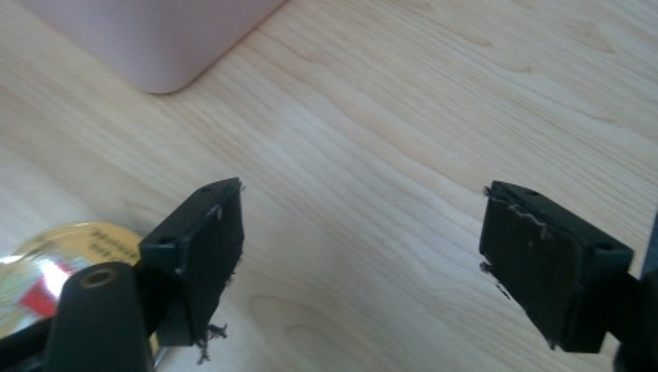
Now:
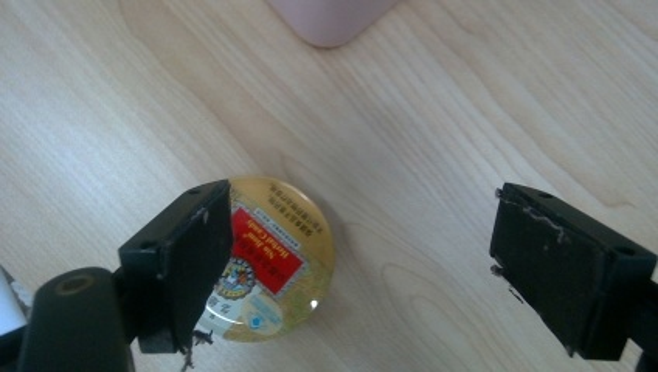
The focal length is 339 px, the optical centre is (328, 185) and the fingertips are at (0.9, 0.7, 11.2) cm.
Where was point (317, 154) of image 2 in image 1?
[165, 194]
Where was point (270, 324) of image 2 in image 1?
out of view
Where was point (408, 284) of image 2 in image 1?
[283, 314]
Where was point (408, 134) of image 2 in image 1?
[261, 159]
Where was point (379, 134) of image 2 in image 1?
[231, 164]
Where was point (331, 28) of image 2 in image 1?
[168, 75]
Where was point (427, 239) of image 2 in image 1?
[298, 262]
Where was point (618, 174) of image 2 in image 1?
[480, 161]
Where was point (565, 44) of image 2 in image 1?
[403, 58]
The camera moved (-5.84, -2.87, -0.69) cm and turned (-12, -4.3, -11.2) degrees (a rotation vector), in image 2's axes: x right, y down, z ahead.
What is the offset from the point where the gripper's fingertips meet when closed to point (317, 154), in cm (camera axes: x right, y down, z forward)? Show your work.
Match in image 1: (165, 194)
Lens distortion: small
With the camera's turn undone = (165, 194) rotated by (12, 4.3, 11.2) degrees = (200, 94)
Disparity in x = 200 − 317 = -117 px
Pixels from centre = 200 − 328 = -128 px
Depth = (focal length × move right − pixels from centre × move ahead) / disparity = (339 × (-5.84) − (-128) × (-0.69)) / (-117) = (-1979.76 − 88.32) / (-117) = -2068.08 / (-117) = 17.7 cm
Right of the camera = (x − centre x) × depth / focal length = (317 − 328) × 17.7 / 339 = -0.6 cm
Down from the camera = (y − centre y) × depth / focal length = (154 − 185) × 17.7 / 339 = -1.6 cm
From the fingertips = (right, down, depth) − fingertips = (-0.6, -1.6, 17.7) − (0.9, 0.7, 11.2) = (-1.5, -2.3, 6.5) cm
Between the fingers? no
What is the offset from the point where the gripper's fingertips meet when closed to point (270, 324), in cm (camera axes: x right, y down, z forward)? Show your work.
Match in image 1: out of view, so can't triangulate
Estimated depth ≈ 14.1 cm
Right of the camera = (x − centre x) × depth / focal length = (270 − 328) × 14.1 / 339 = -2.4 cm
Down from the camera = (y − centre y) × depth / focal length = (324 − 185) × 14.1 / 339 = 5.8 cm
From the fingertips = (right, down, depth) − fingertips = (-2.4, 5.8, 14.1) − (0.9, 0.7, 11.2) = (-3.3, 5.1, 2.9) cm
Between the fingers? no
